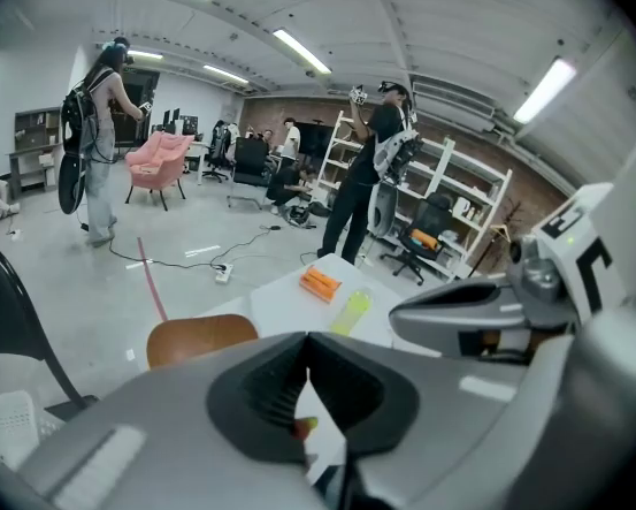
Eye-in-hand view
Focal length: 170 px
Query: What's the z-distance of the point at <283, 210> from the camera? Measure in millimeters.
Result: 2595 mm
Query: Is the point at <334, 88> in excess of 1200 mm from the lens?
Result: yes
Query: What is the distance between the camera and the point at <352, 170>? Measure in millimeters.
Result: 1306 mm
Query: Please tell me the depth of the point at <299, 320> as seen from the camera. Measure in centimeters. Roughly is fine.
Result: 55 cm
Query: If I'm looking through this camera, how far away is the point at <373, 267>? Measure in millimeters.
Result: 2081 mm
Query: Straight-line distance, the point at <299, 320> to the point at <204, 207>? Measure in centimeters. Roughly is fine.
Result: 208 cm
